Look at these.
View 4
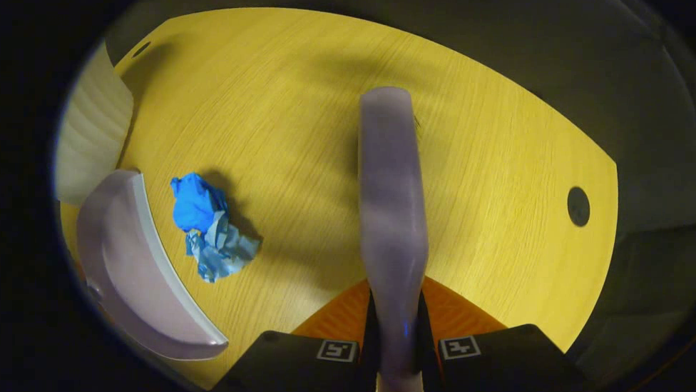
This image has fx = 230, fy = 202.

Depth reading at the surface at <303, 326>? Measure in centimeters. 8.5 centimetres
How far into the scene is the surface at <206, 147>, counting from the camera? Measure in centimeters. 17.9 centimetres
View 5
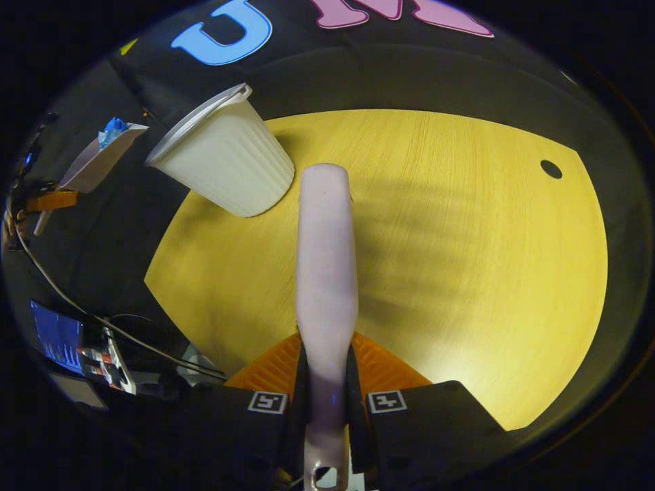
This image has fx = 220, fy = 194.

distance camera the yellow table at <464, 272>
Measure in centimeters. 19.8 centimetres
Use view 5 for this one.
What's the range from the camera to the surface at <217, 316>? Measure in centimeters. 28.6 centimetres
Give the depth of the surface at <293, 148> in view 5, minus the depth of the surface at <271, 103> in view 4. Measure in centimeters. 18.5 centimetres
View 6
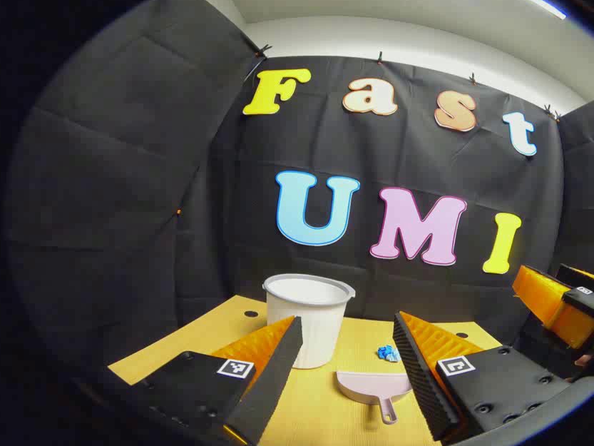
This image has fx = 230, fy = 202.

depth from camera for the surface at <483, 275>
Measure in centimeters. 67.2 centimetres
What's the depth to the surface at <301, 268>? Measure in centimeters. 88.0 centimetres
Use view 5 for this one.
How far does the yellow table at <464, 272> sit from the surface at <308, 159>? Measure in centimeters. 29.7 centimetres
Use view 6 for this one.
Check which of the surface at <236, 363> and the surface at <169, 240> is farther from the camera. the surface at <169, 240>
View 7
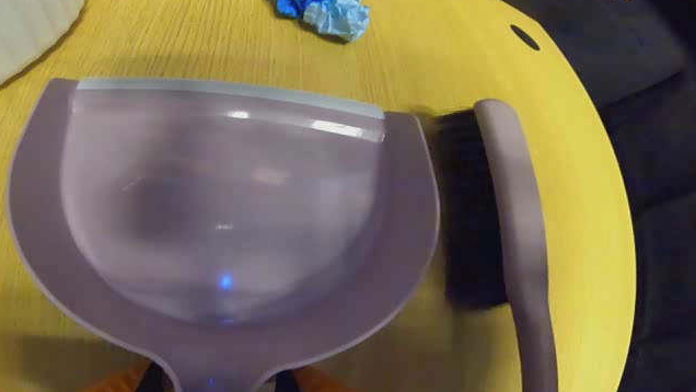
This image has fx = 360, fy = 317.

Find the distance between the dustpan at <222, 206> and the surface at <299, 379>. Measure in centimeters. 9.1 centimetres
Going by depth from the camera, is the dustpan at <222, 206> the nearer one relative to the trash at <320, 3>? yes
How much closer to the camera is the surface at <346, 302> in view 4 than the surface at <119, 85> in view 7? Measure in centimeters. 3.1 centimetres
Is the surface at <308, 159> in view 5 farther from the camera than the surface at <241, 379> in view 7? yes
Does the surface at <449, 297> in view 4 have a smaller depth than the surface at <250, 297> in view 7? yes
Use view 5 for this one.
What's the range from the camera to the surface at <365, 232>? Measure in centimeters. 25.4 centimetres
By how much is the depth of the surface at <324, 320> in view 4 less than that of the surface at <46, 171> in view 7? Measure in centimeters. 2.1 centimetres
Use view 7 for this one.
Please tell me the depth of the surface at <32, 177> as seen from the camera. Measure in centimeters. 10.1 centimetres
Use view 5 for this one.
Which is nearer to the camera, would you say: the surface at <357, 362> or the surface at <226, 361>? the surface at <357, 362>
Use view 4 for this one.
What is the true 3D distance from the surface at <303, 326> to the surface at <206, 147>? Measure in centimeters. 18.5 centimetres
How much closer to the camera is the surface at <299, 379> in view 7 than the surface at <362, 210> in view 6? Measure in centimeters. 71.9 centimetres
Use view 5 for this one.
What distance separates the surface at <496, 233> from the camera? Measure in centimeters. 19.7 centimetres
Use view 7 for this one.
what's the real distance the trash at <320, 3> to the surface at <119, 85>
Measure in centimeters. 15.4 centimetres
